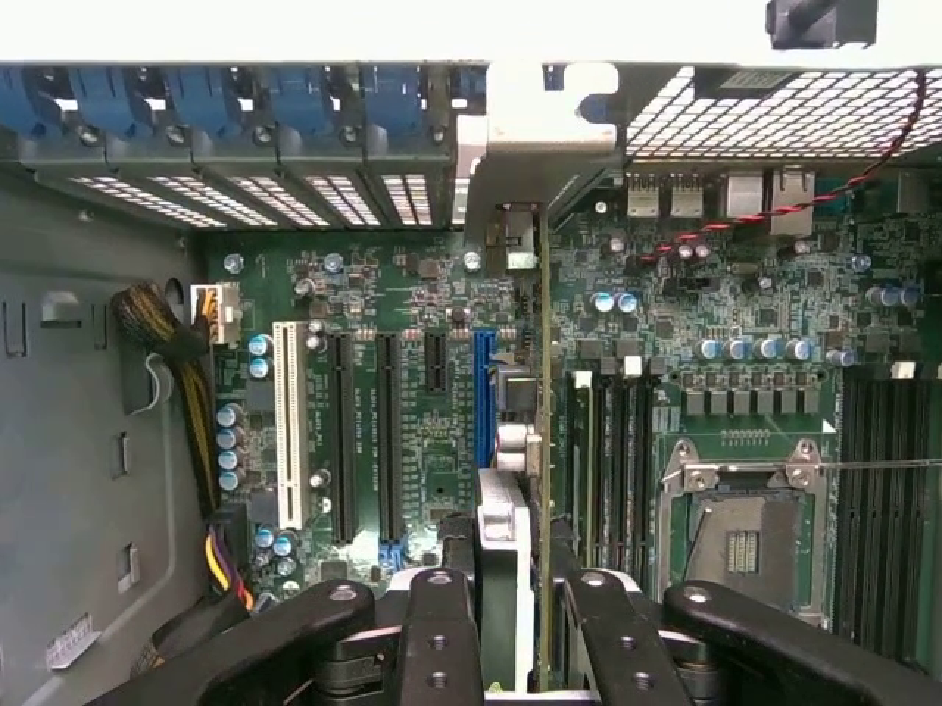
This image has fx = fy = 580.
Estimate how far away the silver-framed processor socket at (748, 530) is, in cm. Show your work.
Physical span ≈ 7.8 cm
Endpoints: (657, 528), (825, 532)
Apparent span = √((825 - 657)² + (532 - 528)²) = 168 px
Distance = focal length · physical span / apparent span = 580 · 7.8 / 168 = 26.9 cm
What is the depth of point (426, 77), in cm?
13.2
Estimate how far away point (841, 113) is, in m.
0.165
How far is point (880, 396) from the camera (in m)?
0.255
